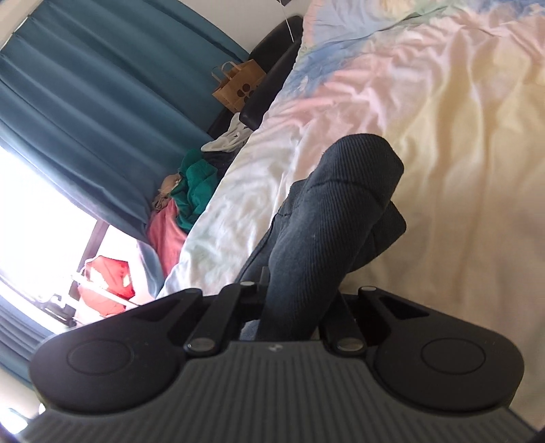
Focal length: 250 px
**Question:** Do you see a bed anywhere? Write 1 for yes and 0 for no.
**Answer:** 1

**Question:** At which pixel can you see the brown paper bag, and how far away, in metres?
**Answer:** (238, 87), 1.33 m

